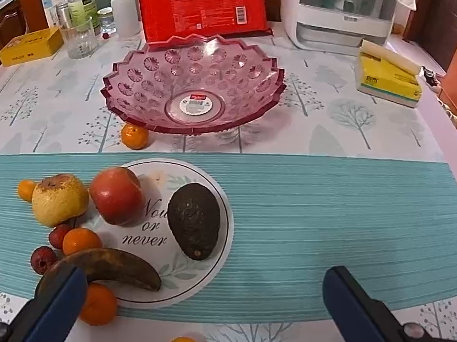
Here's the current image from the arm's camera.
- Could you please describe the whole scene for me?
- A table covered with a tree-patterned cloth and a teal striped runner holds an assortment of fruit, some of it on and around a round white plate with writing on it. Behind the fruit is a pinkish-red translucent bowl with a sticker inside, and various boxes and containers sit along the back. Dark gripper fingers are visible at the bottom of the view.
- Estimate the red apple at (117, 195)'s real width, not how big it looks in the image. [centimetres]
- 5.7 centimeters
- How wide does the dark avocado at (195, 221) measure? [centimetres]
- 5.6 centimeters
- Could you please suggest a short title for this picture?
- Fruit and a Glassy Bowl on a Table
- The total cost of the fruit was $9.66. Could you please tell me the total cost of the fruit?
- The total cost of the fruit was $9.66.
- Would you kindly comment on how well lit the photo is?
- The scene is evenly and fairly brightly lit, so the main objects are easy to see.
